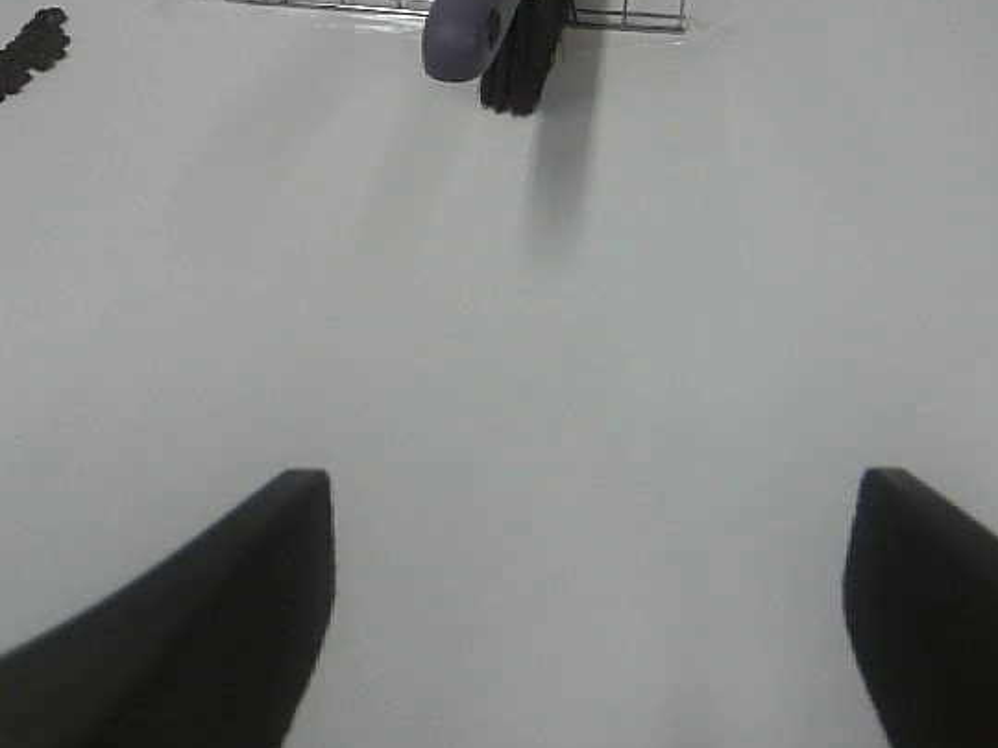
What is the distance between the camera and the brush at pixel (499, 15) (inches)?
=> 15.2 inches
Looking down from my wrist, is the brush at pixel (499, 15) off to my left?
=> yes
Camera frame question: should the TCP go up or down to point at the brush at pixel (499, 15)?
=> up
